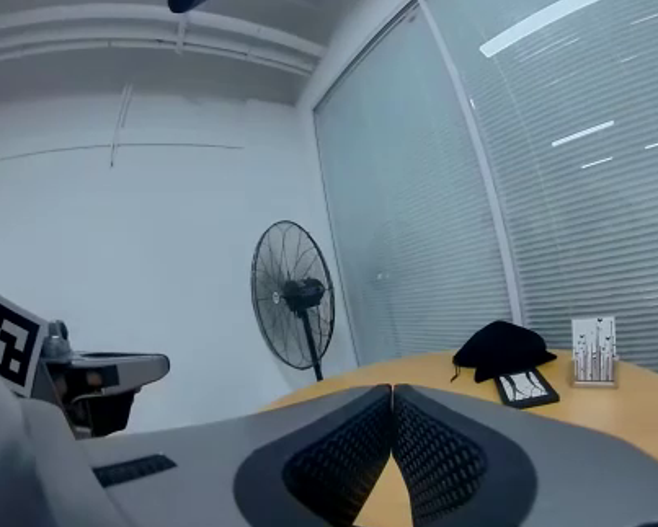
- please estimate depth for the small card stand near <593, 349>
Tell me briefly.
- The small card stand near <593, 349> appears at a camera distance of 300 mm.
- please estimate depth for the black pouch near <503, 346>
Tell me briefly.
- The black pouch near <503, 346> appears at a camera distance of 535 mm.
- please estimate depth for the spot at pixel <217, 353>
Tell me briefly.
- The spot at pixel <217, 353> appears at a camera distance of 1451 mm.
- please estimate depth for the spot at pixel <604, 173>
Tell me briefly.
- The spot at pixel <604, 173> appears at a camera distance of 389 mm.
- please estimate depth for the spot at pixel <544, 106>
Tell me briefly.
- The spot at pixel <544, 106> appears at a camera distance of 507 mm.
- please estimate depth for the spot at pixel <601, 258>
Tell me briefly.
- The spot at pixel <601, 258> appears at a camera distance of 428 mm.
